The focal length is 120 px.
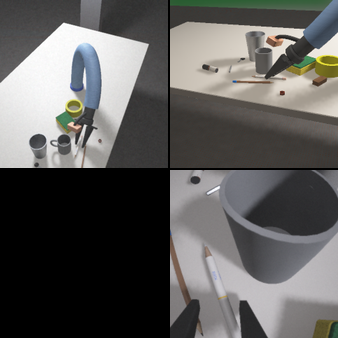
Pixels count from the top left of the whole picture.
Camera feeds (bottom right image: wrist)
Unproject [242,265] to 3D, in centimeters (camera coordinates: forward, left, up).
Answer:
(12.8, 1.2, -1.2)

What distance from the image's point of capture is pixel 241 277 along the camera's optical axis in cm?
12.3

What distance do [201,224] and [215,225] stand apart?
21 millimetres

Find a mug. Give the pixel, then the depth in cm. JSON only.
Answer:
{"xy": [279, 210], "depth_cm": 11.4}

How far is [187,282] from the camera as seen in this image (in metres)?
0.12

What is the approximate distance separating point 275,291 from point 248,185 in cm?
9.5

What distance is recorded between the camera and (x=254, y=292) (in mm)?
117

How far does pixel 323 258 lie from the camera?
0.13 m

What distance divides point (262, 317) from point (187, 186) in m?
0.25

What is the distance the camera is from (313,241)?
1.69 inches

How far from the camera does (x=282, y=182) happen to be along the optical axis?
0.08m

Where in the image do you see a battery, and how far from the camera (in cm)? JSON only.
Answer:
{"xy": [198, 173], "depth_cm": 17.9}

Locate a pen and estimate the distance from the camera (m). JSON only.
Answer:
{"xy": [224, 302], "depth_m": 0.104}

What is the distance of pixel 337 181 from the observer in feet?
0.34

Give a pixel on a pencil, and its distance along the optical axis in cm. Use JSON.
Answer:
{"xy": [180, 274], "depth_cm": 11.8}

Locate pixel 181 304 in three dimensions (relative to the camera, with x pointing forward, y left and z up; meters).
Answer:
(0.110, 0.077, -0.056)

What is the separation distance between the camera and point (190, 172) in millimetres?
217
